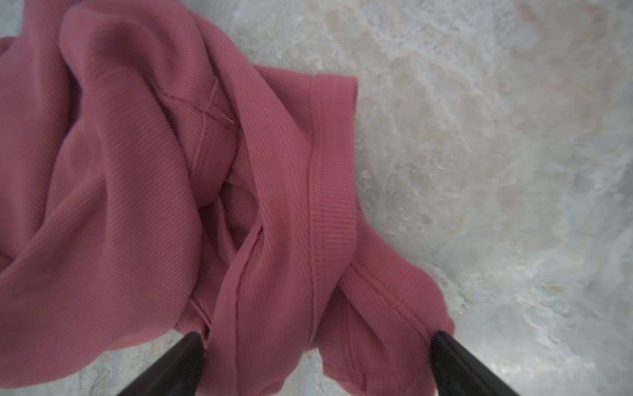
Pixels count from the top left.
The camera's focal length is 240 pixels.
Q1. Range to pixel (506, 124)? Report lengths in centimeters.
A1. Depth: 10.6 centimeters.

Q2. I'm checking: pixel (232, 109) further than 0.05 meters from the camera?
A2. Yes.

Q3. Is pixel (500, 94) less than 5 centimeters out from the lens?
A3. No.

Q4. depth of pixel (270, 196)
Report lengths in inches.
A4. The camera is 3.8 inches from pixel (270, 196).

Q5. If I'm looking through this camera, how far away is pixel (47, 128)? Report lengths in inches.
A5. Roughly 4.6 inches from the viewpoint.

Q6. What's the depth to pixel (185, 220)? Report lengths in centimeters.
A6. Its depth is about 11.7 centimeters.

